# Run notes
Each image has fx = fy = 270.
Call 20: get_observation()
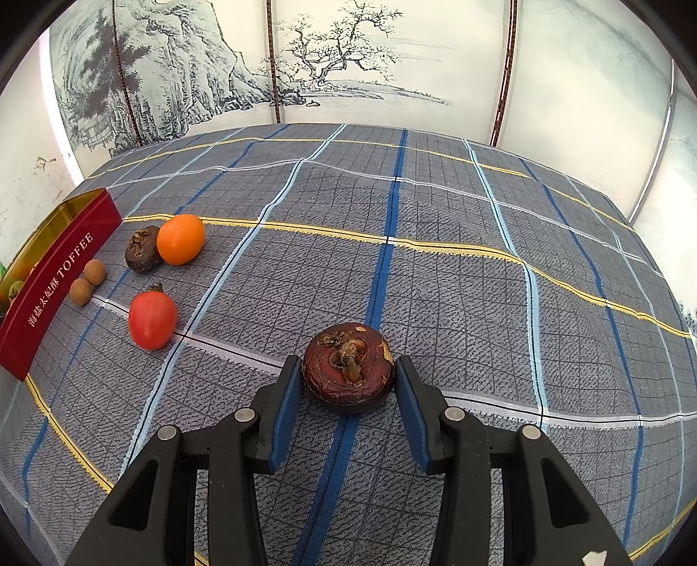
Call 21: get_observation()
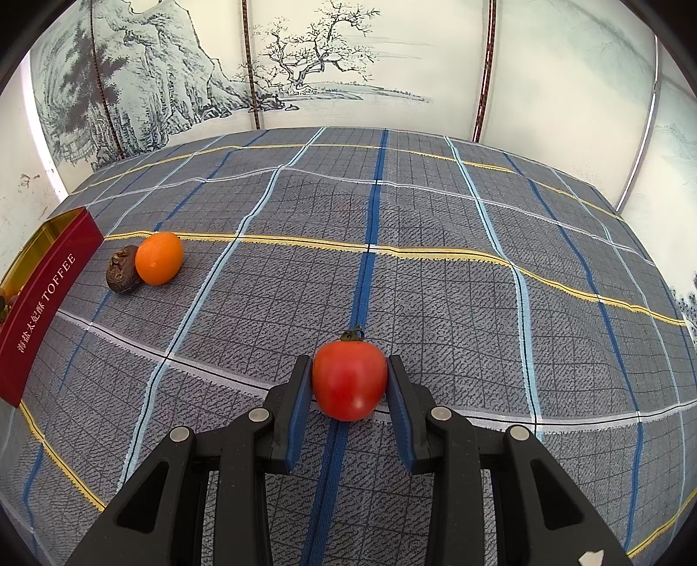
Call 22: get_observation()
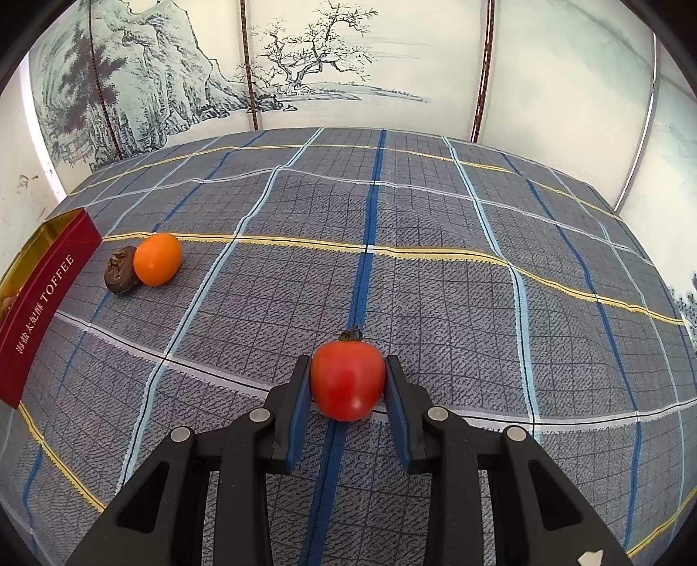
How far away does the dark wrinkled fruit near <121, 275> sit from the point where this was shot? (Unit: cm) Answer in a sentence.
In camera coordinates, the dark wrinkled fruit near <121, 275> has a depth of 14.9 cm.
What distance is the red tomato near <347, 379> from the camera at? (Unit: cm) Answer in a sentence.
Measured from the camera, the red tomato near <347, 379> is 9.7 cm away.
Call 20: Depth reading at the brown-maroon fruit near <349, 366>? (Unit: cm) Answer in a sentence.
The brown-maroon fruit near <349, 366> has a depth from the camera of 10.0 cm.
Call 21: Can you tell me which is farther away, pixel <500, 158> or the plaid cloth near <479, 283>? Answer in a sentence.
As for pixel <500, 158> and the plaid cloth near <479, 283>, the farther away is pixel <500, 158>.
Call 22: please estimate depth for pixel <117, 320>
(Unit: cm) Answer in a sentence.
Seen from the camera, pixel <117, 320> lies at a depth of 14.4 cm.
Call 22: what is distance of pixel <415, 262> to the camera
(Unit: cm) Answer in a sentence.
The distance between the lens and pixel <415, 262> is 17.4 cm.
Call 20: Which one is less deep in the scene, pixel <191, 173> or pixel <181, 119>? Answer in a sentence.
Comparing pixel <191, 173> and pixel <181, 119>, the smaller distance from the camera belongs to pixel <191, 173>.
